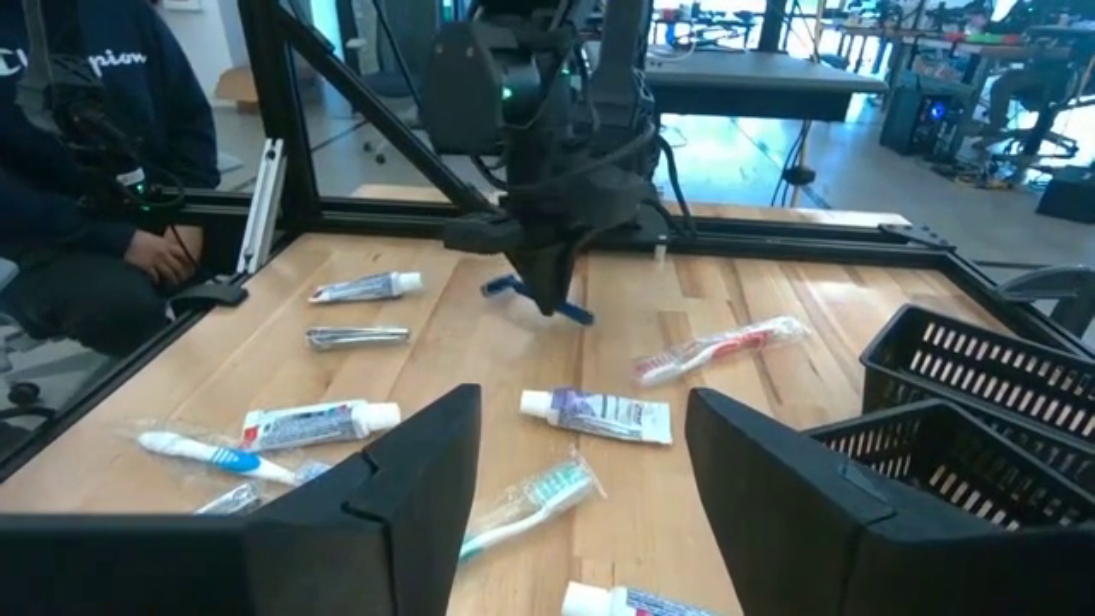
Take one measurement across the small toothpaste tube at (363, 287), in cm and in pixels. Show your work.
Real size ≈ 10.0 cm
Edge pixels: (313, 292), (422, 282)
Apparent size = √((422 − 313)² + (292 − 282)²) = 109 px
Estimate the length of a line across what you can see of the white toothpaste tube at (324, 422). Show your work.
Real size ≈ 10.0 cm
Edge pixels: (244, 432), (398, 414)
Apparent size = √((398 − 244)² + (432 − 414)²) = 155 px
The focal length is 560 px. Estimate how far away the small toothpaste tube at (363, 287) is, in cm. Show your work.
Distance = focal length × real size ÷ apparent size = 560 × 10.0 ÷ 109 = 51.4 cm
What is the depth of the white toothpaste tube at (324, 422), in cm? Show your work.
Distance = focal length × real size ÷ apparent size = 560 × 10.0 ÷ 155 = 36.1 cm
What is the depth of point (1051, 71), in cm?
343.4
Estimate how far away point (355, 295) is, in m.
0.51
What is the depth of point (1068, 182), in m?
3.19
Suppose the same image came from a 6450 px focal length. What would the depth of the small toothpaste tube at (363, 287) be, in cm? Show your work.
Distance = focal length × real size ÷ apparent size = 6450 × 10.0 ÷ 109 = 591.7 cm
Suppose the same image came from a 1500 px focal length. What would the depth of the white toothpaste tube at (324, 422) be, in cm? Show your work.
Distance = focal length × real size ÷ apparent size = 1500 × 10.0 ÷ 155 = 96.8 cm
